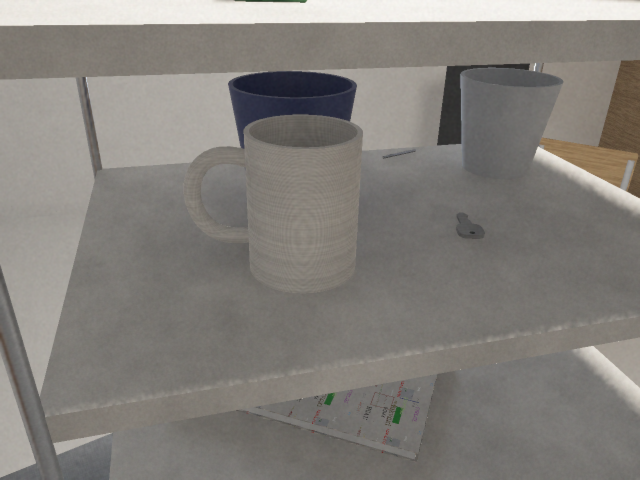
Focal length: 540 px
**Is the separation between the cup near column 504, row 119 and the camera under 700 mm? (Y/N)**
Y.

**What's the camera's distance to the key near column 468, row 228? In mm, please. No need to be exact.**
386 mm.

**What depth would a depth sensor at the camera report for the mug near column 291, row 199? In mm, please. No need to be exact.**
286 mm.

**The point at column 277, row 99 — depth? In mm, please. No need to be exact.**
336 mm.

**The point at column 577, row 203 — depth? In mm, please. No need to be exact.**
437 mm.

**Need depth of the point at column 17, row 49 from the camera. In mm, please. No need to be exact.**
164 mm.

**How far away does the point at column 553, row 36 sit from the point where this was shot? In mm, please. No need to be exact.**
209 mm.

